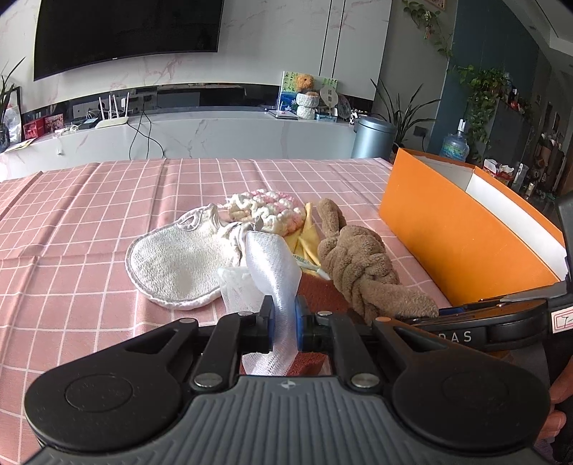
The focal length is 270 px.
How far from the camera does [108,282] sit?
0.755 ft

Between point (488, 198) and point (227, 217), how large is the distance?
44.2 centimetres

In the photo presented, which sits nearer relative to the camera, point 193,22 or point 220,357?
point 220,357

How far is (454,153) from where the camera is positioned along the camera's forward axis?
6.580 ft

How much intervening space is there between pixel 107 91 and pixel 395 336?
182.4 centimetres

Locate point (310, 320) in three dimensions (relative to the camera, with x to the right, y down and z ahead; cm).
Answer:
(0.9, 3.3, 10.5)

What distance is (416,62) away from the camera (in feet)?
5.35

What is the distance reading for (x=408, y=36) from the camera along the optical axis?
1480 mm

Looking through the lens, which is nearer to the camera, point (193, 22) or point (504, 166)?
point (193, 22)

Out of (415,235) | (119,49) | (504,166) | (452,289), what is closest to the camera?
(452,289)

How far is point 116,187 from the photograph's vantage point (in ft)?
1.26

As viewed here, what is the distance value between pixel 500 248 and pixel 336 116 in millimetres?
1642

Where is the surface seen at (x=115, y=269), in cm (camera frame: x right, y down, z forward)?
(-18.9, 3.2, 24.5)

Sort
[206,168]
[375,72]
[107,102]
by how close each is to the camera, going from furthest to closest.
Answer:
[375,72], [107,102], [206,168]

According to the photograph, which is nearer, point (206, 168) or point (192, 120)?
point (206, 168)

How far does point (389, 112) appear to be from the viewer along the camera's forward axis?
5.905ft

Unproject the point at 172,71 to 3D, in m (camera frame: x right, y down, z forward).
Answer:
(-0.692, -0.999, 1.240)

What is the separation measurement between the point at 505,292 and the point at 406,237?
0.17 metres

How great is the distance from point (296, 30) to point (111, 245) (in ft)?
5.56

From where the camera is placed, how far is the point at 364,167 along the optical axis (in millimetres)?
594

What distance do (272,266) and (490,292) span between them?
232 mm

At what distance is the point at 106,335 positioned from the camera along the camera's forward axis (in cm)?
18.5

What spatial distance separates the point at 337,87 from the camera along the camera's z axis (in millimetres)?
1615
